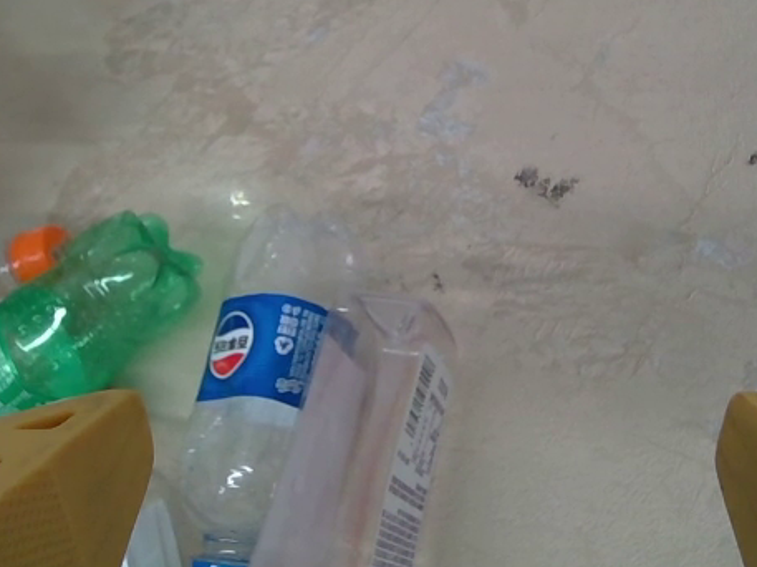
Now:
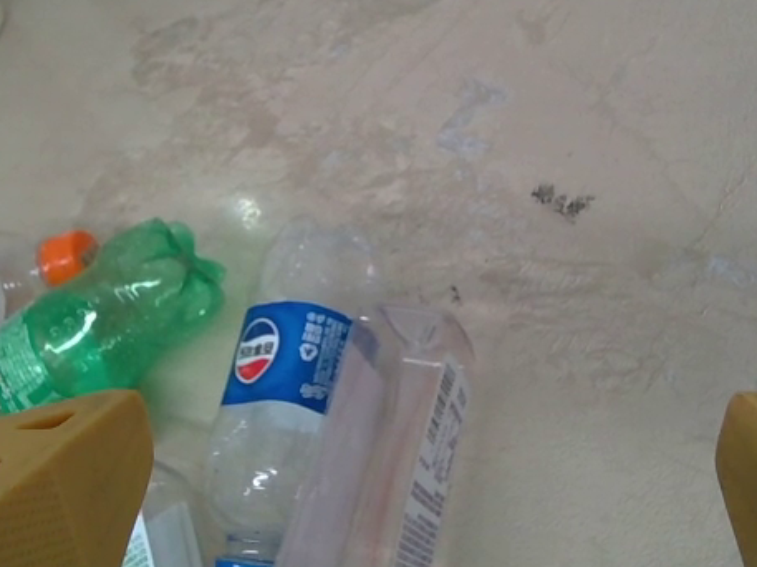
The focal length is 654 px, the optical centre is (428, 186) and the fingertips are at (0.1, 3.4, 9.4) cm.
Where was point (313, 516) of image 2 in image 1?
[289, 514]
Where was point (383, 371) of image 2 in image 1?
[362, 363]
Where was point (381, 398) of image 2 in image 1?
[361, 390]
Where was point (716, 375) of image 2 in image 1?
[703, 360]
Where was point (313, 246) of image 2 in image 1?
[289, 235]
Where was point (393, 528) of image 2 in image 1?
[372, 523]
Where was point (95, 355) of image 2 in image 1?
[67, 353]
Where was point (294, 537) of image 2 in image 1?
[269, 537]
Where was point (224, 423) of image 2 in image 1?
[200, 420]
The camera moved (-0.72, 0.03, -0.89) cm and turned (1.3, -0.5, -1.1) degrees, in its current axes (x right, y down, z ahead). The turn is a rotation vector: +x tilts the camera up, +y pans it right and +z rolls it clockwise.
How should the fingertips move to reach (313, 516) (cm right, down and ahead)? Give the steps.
Same point in image 1: (289, 514)
Lens distortion: small
Corrected for the turn = (289, 514) rotated by (-1.3, 0.5, 1.1) degrees = (287, 529)
Disparity in x = 287 - 313 = -26 px
Pixels from centre = 287 - 428 = -141 px
Depth = (focal length * move right - pixels from centre * move ahead) / disparity = (654 * (-0.72) - (-141) * (-0.89)) / (-26) = (-470.88 - 125.49) / (-26) = -596.37 / (-26) = 22.9 cm
Right of the camera = (x - centre x) * depth / focal length = (313 - 428) * 22.9 / 654 = -4.0 cm
Down from the camera = (y - centre y) * depth / focal length = (516 - 186) * 22.9 / 654 = 11.6 cm
Offset = (right, down, depth) - fingertips = (-4.0, 11.6, 22.9) - (0.1, 3.4, 9.4) = (-4.1, 8.2, 13.5) cm
Between the fingers? no
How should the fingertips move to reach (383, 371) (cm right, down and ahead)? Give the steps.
Same point in image 1: (362, 363)
Lens distortion: small
Corrected for the turn = (362, 363) rotated by (-1.3, 0.5, 1.1) degrees = (364, 378)
Disparity in x = 364 - 383 = -19 px
Pixels from centre = 364 - 428 = -64 px
Depth = (focal length * move right - pixels from centre * move ahead) / disparity = (654 * (-0.72) - (-64) * (-0.89)) / (-19) = (-470.88 - 56.96) / (-19) = -527.84 / (-19) = 27.8 cm
Right of the camera = (x - centre x) * depth / focal length = (383 - 428) * 27.8 / 654 = -1.9 cm
Down from the camera = (y - centre y) * depth / focal length = (371 - 186) * 27.8 / 654 = 7.9 cm
Offset = (right, down, depth) - fingertips = (-1.9, 7.9, 27.8) - (0.1, 3.4, 9.4) = (-2.0, 4.5, 18.4) cm
Between the fingers? no
